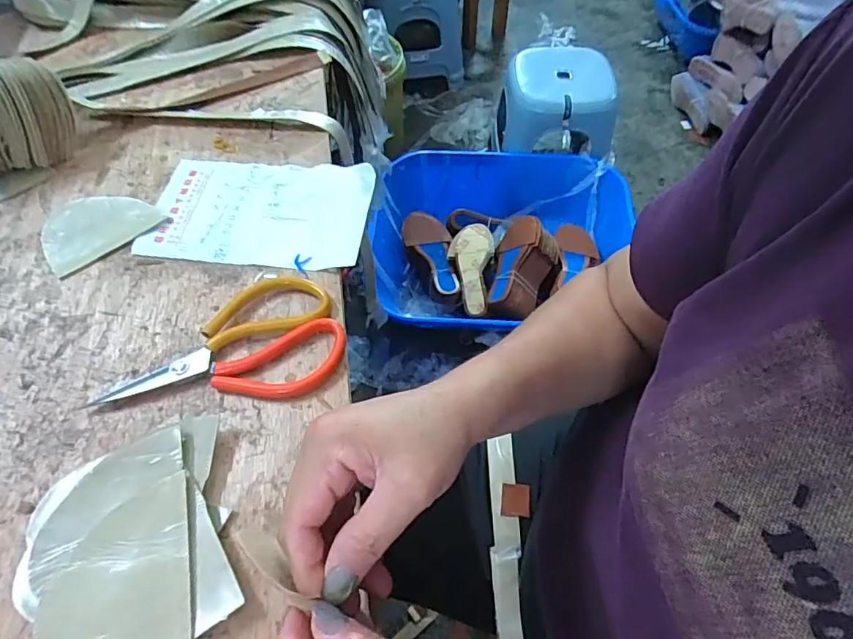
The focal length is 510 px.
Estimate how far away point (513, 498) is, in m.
0.458
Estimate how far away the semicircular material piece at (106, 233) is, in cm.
48.1
